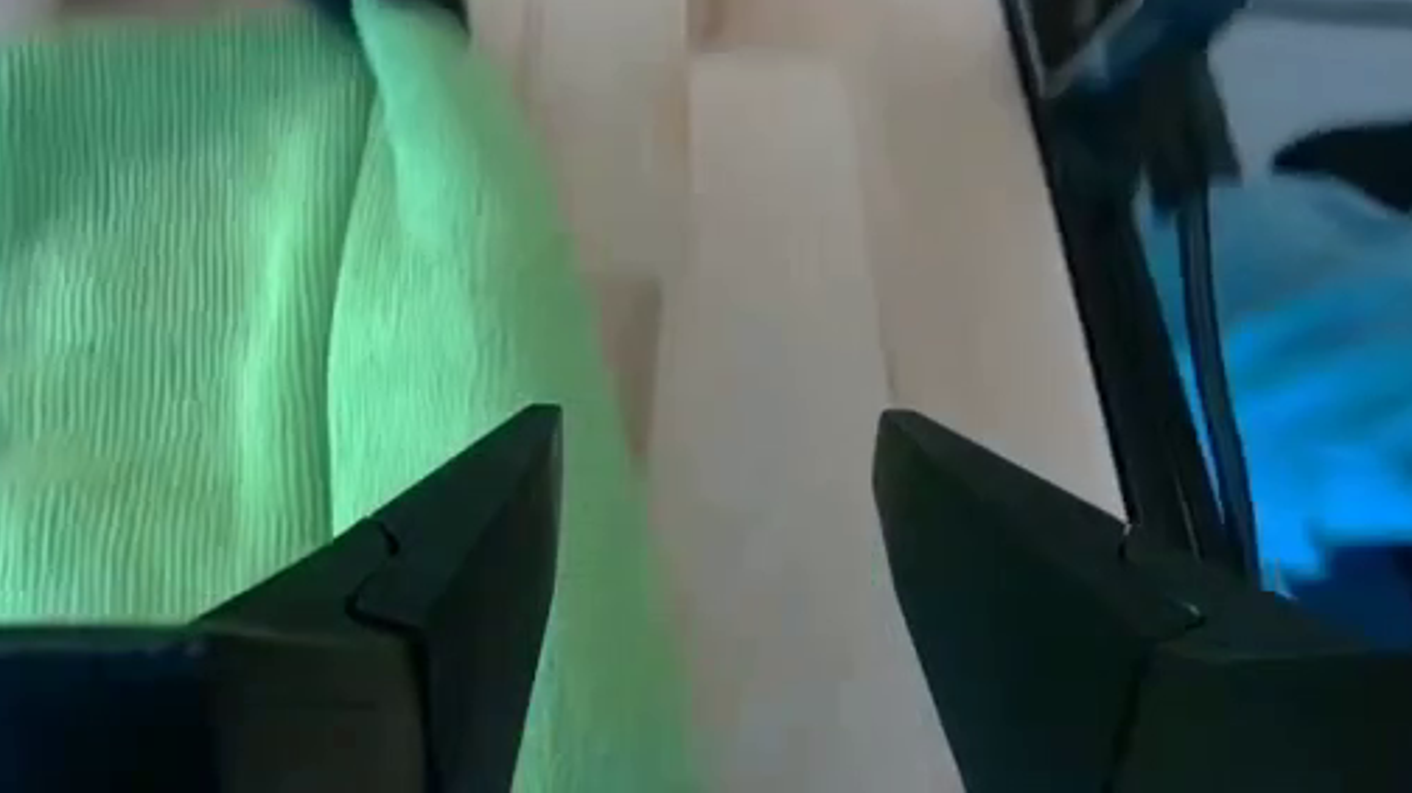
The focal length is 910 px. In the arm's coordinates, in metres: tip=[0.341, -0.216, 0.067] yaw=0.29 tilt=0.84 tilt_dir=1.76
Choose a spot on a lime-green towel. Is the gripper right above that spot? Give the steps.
Lime-green towel: pixel (275, 304)
Spot straight below the gripper: (659, 586)
Error right in the picture ~ -0.083 m
Error up in the picture ~ 0.056 m
Picture right, in the arm's axes = (cos(yaw), sin(yaw)) = (cos(0.29), sin(0.29)) = (0.958, 0.286)
Picture up, in the arm's axes = (-sin(yaw), cos(yaw)) = (-0.286, 0.958)
Move = error right * picture right + error up * picture up = -0.083 * (0.958, 0.286) + 0.056 * (-0.286, 0.958) = (-0.096, 0.030) m
Goal = tip + move = (0.341, -0.216) + (-0.096, 0.030) = (0.245, -0.186) m
Length of the move = sqrt((-0.096)**2 + 0.030**2) = 0.101 m
Lined up (within 0.02 m)? 0.101 >= 0.02, so no
